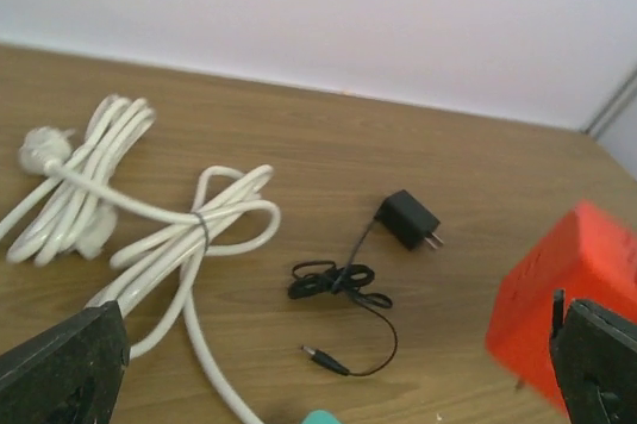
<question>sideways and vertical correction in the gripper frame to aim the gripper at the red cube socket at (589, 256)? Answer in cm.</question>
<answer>8.8 to the right / 2.6 down</answer>
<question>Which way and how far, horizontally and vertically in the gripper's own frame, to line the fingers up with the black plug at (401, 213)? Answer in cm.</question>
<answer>6.0 to the right / 15.2 down</answer>
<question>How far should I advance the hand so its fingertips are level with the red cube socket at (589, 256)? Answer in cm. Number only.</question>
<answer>6.1</answer>
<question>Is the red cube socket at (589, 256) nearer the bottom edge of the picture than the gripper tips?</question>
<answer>no</answer>
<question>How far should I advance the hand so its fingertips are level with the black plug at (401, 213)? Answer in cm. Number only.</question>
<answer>29.6</answer>
